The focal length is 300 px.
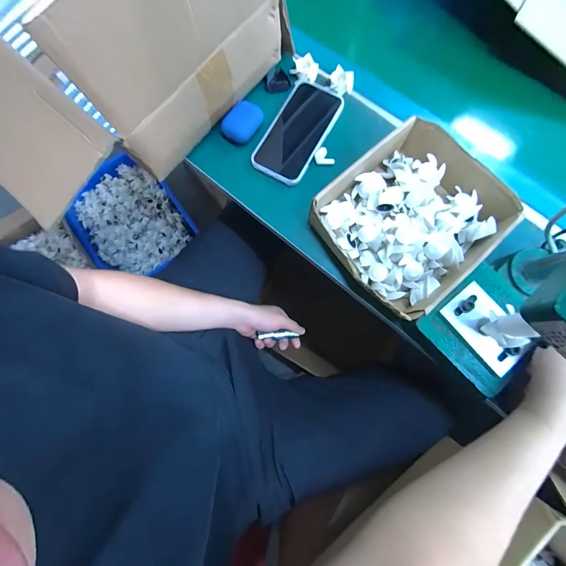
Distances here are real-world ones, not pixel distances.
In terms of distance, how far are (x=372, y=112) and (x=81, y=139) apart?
0.416m

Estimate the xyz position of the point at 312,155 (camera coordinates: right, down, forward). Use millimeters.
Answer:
(45, -193, 458)

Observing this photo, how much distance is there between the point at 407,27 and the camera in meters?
0.613

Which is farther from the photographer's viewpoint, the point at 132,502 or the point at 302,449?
the point at 302,449

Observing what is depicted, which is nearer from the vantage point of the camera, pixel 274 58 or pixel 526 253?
pixel 526 253

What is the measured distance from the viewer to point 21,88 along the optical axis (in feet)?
1.234

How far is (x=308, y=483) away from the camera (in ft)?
1.512

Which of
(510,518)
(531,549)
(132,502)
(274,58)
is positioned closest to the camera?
(132,502)

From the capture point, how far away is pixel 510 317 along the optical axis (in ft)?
1.054

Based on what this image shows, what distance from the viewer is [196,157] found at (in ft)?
1.535

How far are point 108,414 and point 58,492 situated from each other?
7.9cm

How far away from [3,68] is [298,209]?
1.339 ft

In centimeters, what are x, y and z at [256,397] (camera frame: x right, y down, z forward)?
(-4.6, 19.8, 52.3)

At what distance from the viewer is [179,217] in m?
1.072

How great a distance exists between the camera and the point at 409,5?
59.2cm

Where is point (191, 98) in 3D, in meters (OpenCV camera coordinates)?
(-0.111, -0.225, 0.369)

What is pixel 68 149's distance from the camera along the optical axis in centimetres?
36.8

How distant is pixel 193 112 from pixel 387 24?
0.512 m

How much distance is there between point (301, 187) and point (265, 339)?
0.294m

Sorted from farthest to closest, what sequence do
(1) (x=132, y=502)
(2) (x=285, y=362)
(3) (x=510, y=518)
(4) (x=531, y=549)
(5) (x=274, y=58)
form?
(2) (x=285, y=362), (5) (x=274, y=58), (4) (x=531, y=549), (3) (x=510, y=518), (1) (x=132, y=502)

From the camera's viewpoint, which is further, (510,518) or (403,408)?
(403,408)

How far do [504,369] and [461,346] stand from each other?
0.050 m

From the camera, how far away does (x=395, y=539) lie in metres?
0.295
